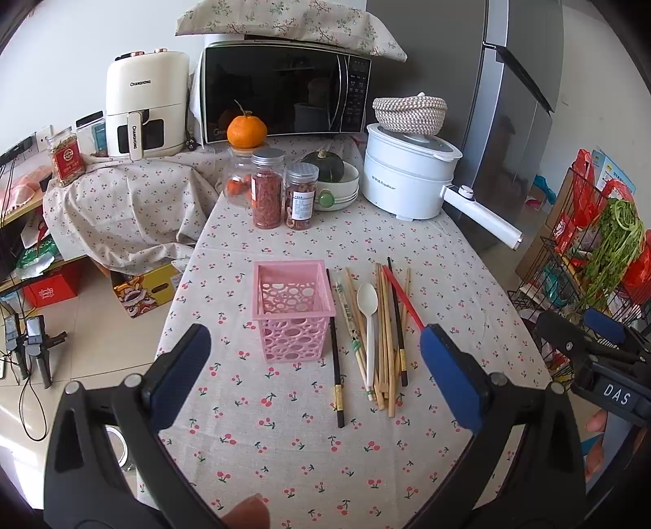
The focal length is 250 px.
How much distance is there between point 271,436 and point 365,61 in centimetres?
81.4

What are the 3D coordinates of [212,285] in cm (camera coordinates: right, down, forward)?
(-15.4, 4.5, 35.8)

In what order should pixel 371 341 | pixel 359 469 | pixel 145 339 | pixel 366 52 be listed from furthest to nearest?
1. pixel 145 339
2. pixel 366 52
3. pixel 371 341
4. pixel 359 469

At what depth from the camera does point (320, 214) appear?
0.534 meters

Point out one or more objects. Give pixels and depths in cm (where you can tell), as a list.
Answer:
- white spoon [368,322]: 31.9 cm
- pink basket [293,309]

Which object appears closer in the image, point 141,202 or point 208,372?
point 208,372

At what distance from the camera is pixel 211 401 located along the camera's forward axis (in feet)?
0.748

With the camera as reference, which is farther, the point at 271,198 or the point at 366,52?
the point at 366,52

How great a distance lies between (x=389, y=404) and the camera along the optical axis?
0.235 metres

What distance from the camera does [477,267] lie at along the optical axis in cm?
45.1

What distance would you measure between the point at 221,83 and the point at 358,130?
41.7 centimetres

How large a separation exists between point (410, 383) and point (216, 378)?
23.4 cm

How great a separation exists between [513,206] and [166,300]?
147.8 cm

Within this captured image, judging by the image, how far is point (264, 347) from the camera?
0.251 m

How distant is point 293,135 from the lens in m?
0.647

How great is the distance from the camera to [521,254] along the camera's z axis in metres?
1.053

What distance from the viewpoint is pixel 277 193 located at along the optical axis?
0.435m

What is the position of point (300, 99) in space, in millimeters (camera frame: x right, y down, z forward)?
(-37, -397, 545)
